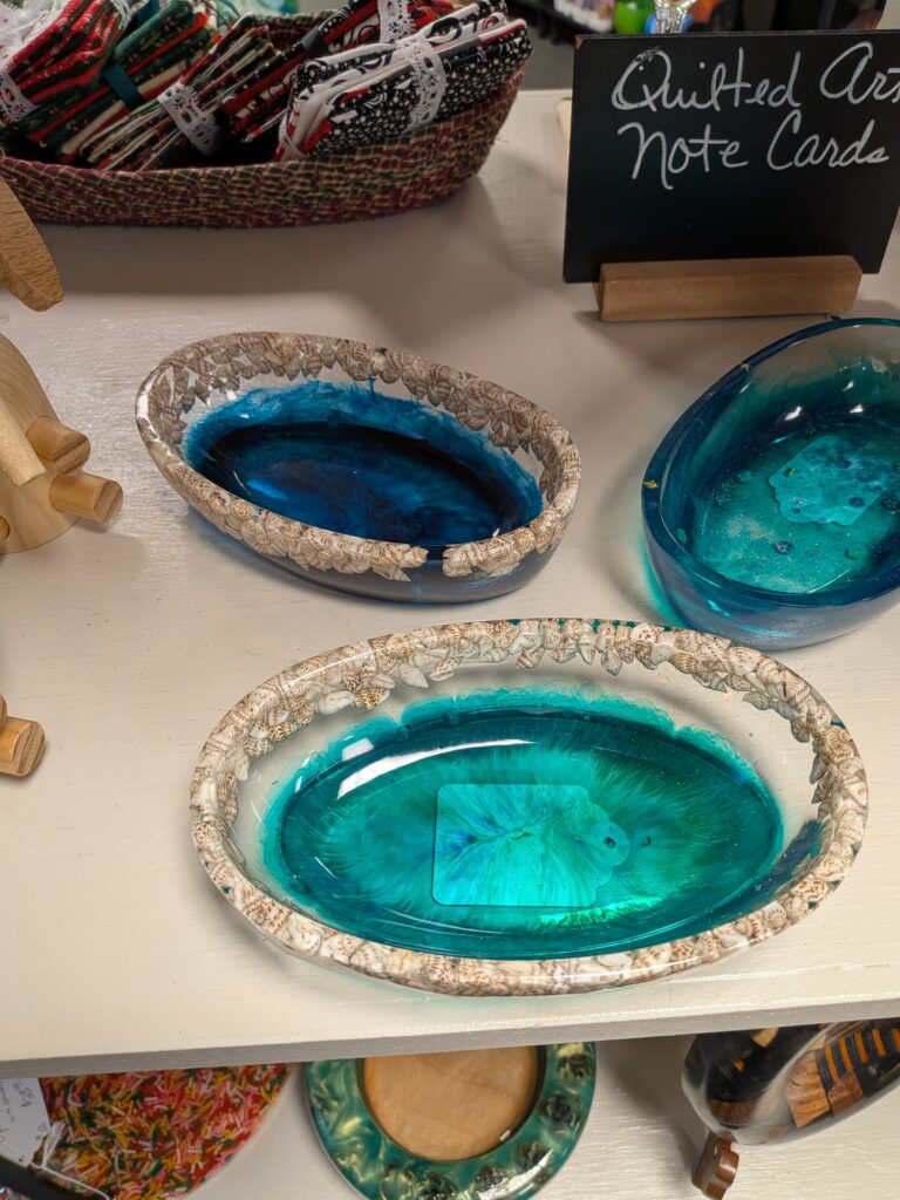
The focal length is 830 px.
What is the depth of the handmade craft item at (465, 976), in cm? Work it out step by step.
Opposite edges: (189, 805), (869, 805)
Real size ≈ 26.9 cm
Size in the image = 869 - 189 = 680 px
Depth = focal length × real size / size in the image = 830 × 26.9 / 680 = 32.8 cm
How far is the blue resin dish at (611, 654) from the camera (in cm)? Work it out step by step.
Opposite edges: (190, 807), (866, 807)
Real size ≈ 26.7 cm
Size in the image = 866 - 190 = 676 px
Depth = focal length × real size / size in the image = 830 × 26.7 / 676 = 32.8 cm
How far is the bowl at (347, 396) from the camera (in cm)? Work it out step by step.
Opposite edges: (136, 398), (568, 525)
Real size ≈ 24.5 cm
Size in the image = √((568 - 136)² + (525 - 398)²) = 450 px
Depth = focal length × real size / size in the image = 830 × 24.5 / 450 = 45.2 cm
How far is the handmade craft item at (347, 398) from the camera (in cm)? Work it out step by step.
Opposite edges: (136, 395), (570, 523)
Real size ≈ 24.6 cm
Size in the image = √((570 - 136)² + (523 - 395)²) = 452 px
Depth = focal length × real size / size in the image = 830 × 24.6 / 452 = 45.2 cm
